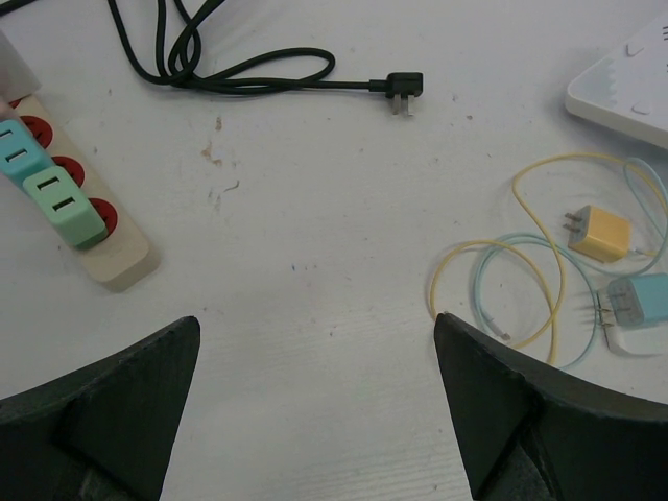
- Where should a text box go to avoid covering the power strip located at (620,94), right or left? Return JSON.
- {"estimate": "left"}
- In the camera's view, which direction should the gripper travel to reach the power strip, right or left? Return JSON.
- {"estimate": "right"}
